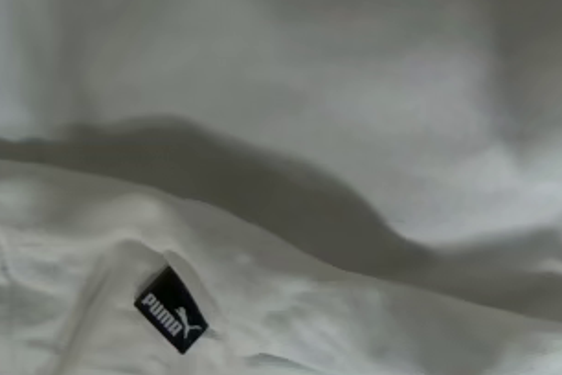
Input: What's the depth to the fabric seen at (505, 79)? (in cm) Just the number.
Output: 12.7
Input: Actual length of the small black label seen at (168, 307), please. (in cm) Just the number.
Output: 1.8
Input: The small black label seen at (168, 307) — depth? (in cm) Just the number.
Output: 14.6
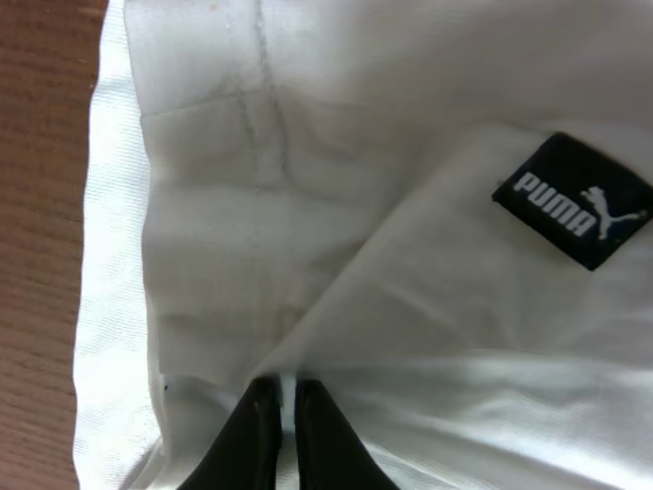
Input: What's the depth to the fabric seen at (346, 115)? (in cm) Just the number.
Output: 8.1
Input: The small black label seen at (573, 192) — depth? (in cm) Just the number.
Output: 7.9
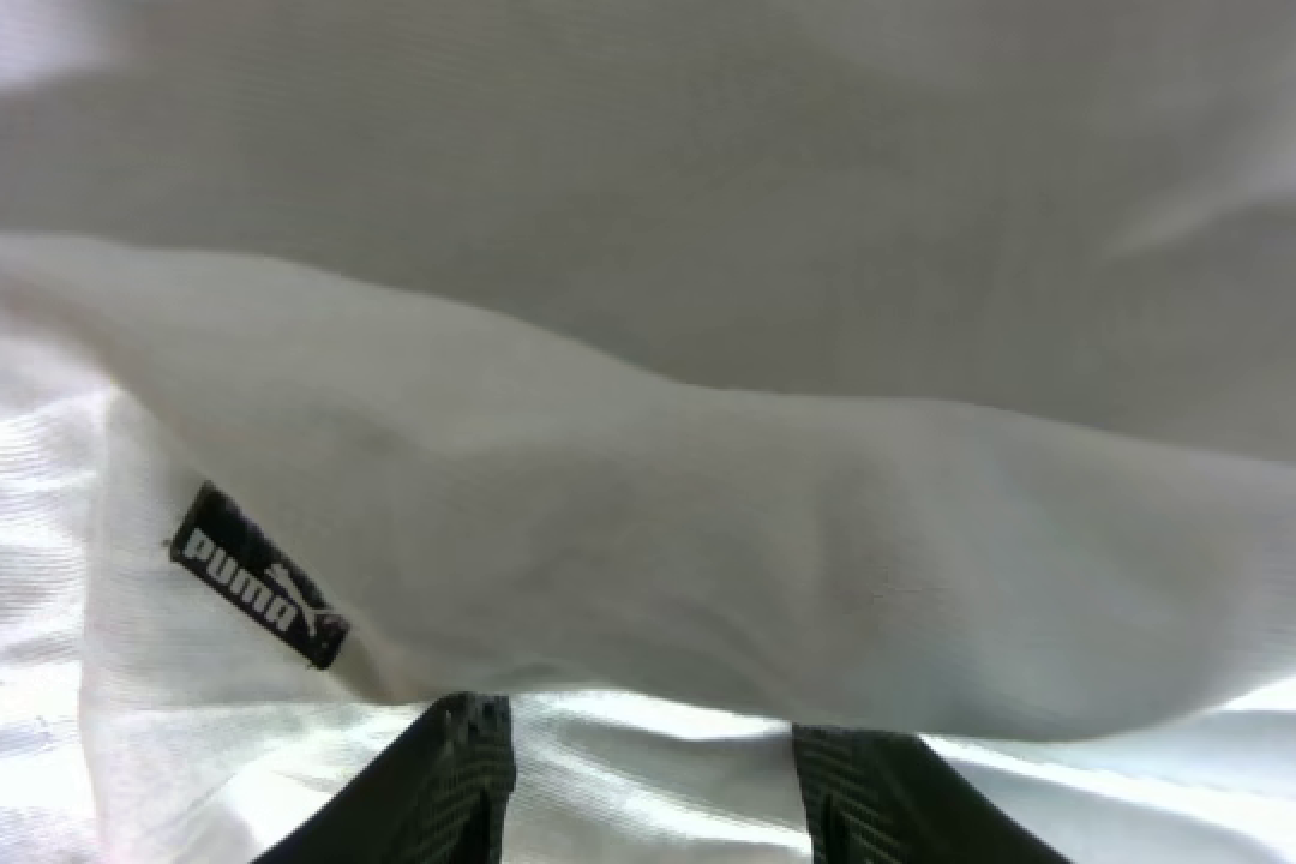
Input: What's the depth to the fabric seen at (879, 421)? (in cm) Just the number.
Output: 8.8
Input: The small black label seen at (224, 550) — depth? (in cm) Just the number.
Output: 9.8
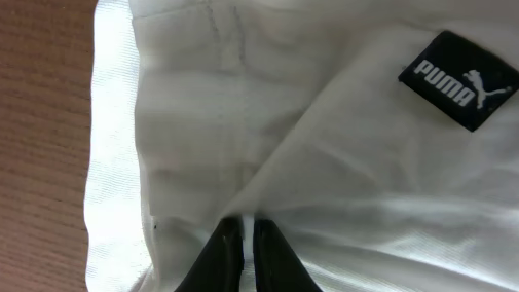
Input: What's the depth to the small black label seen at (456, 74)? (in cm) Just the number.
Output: 8.0
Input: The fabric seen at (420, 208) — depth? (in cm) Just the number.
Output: 8.8
